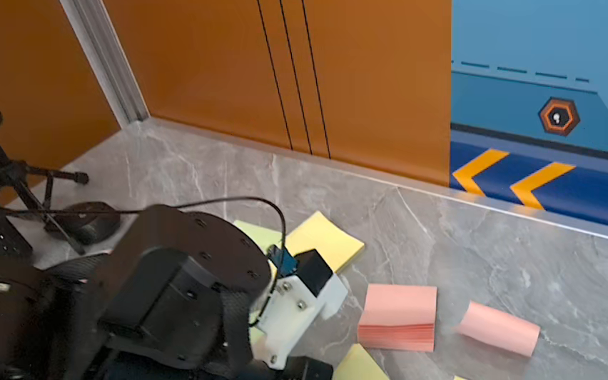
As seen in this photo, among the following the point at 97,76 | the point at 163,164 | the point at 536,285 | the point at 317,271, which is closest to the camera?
the point at 317,271

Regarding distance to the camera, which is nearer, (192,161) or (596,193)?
(596,193)

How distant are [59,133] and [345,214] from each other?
52.5 centimetres

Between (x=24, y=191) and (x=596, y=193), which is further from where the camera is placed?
(x=24, y=191)

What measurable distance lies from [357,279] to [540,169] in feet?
0.886

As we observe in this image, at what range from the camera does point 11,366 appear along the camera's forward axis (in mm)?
233

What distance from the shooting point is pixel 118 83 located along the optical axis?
3.139 ft

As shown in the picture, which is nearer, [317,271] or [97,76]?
[317,271]

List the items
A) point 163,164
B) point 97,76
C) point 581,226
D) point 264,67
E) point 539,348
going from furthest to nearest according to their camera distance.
point 97,76 → point 163,164 → point 264,67 → point 581,226 → point 539,348

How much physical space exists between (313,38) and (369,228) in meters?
0.250

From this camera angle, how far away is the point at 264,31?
2.384ft

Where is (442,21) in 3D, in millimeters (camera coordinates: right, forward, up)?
(163, 561, 178)

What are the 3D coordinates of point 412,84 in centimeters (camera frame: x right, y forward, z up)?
(14.3, 62.5, 12.4)

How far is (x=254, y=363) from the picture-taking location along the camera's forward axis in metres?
0.318

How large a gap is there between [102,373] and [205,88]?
0.652 metres

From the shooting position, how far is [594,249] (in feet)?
1.657

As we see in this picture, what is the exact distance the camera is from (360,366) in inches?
16.11

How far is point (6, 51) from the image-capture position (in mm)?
833

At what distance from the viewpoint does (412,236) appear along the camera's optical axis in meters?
0.583

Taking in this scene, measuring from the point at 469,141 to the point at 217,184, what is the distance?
366mm

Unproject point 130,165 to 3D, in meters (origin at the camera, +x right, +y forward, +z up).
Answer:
(-0.259, 0.834, 0.028)

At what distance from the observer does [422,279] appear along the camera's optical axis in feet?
1.721

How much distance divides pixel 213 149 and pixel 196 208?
14.8cm
